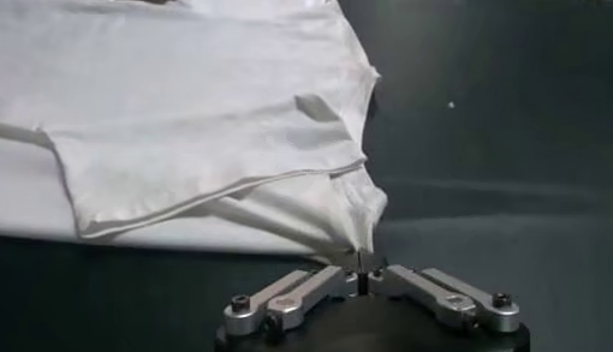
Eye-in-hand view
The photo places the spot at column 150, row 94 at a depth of 35.4 cm.
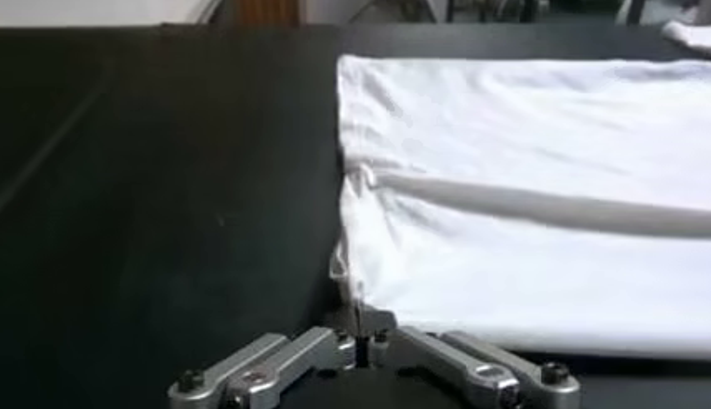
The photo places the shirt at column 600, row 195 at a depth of 32.0 cm.
